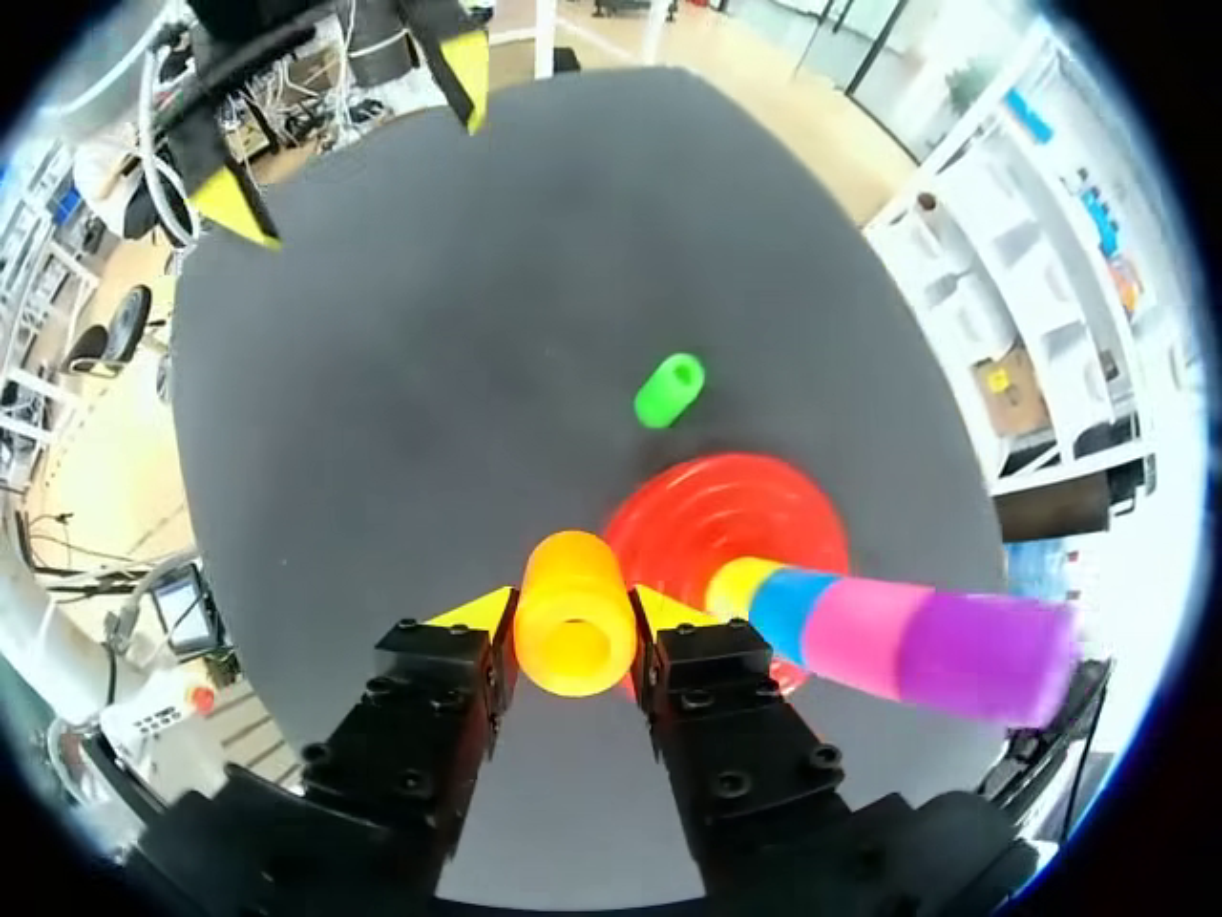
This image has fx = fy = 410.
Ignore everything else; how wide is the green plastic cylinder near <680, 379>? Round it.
1in
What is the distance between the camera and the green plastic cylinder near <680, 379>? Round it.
Roughly 8in from the viewpoint.
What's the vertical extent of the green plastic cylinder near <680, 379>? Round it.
It's 2in tall.
